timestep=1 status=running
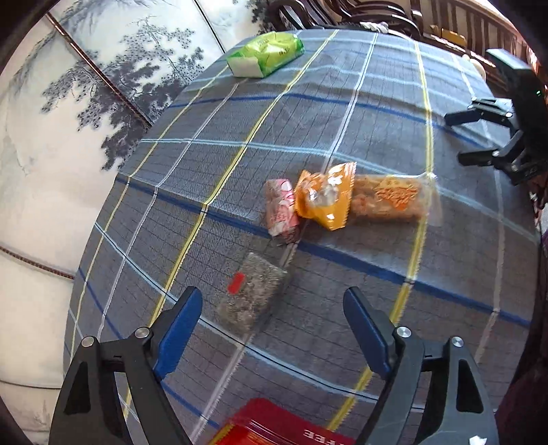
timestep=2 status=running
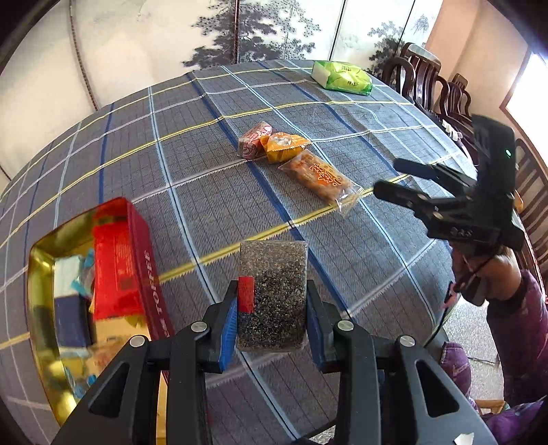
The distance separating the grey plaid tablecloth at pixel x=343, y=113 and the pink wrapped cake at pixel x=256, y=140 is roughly 22 centimetres.
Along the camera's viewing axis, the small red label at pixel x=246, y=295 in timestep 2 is 10 centimetres out.
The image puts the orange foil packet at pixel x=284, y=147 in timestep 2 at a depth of 23 centimetres.
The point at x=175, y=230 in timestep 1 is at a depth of 24 centimetres.
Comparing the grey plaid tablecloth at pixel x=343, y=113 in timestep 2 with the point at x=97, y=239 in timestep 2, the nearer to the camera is the point at x=97, y=239 in timestep 2.
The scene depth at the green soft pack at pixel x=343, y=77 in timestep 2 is 37 centimetres.
